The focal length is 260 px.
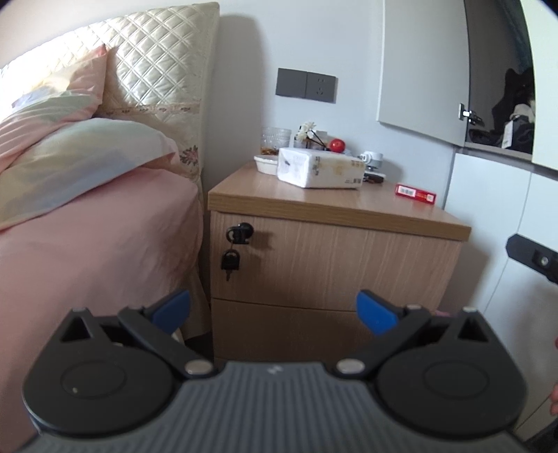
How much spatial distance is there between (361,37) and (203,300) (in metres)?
0.88

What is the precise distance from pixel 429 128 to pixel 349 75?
1.002ft

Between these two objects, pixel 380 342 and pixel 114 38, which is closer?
pixel 380 342

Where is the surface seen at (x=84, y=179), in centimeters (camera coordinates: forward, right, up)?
(28.1, -26.8, 7.2)

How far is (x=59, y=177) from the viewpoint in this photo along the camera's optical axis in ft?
0.80

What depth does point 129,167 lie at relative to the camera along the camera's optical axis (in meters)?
0.36

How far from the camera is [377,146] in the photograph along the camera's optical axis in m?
0.73

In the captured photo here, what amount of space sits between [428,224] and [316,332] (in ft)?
0.81

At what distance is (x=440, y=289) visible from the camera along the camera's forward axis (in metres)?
0.37

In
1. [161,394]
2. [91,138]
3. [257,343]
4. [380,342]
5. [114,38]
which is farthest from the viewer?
[114,38]

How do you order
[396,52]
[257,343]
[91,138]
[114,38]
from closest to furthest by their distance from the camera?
[91,138] < [257,343] < [114,38] < [396,52]

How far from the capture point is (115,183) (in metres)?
0.35

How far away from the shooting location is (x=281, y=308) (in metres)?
0.39

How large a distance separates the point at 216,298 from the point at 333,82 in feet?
2.18

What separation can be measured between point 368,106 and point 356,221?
1.784 ft

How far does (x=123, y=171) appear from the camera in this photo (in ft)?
1.13

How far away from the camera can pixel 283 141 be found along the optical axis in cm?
59.3

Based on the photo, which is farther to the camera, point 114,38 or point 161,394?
point 114,38

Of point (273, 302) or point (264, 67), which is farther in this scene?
point (264, 67)

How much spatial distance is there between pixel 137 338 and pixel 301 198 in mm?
289

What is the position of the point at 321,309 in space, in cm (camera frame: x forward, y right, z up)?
(39.1, 7.1, -12.4)

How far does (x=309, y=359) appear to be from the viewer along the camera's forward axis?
1.400ft

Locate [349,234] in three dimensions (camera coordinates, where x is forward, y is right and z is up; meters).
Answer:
(0.342, 0.099, -0.005)
